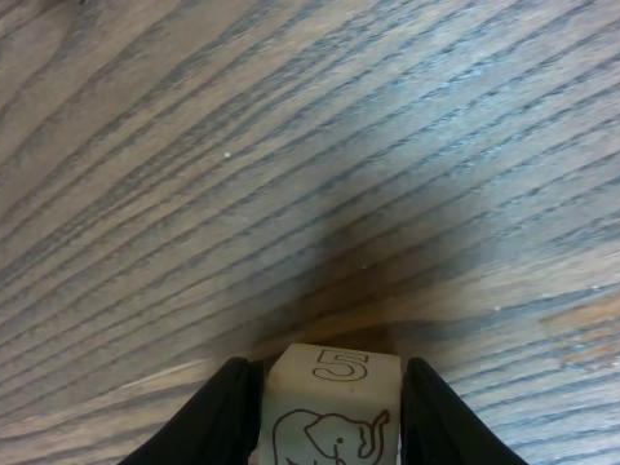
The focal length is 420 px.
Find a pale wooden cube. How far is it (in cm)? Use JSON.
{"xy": [331, 412], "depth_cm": 8.6}
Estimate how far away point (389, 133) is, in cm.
11.3
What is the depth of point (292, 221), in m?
0.12
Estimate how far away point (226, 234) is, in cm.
12.4
